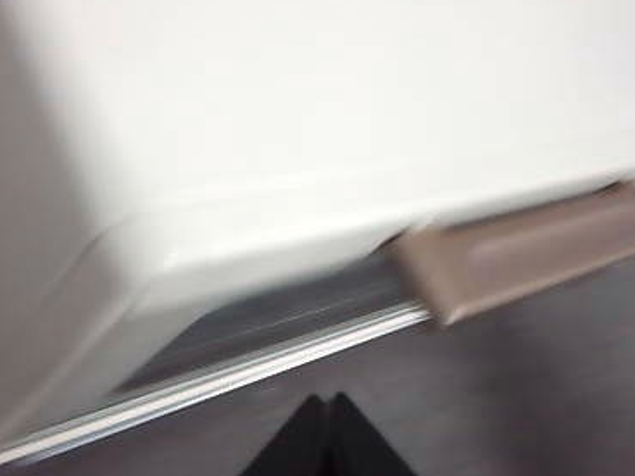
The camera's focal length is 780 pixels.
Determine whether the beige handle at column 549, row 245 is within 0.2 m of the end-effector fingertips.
Yes.

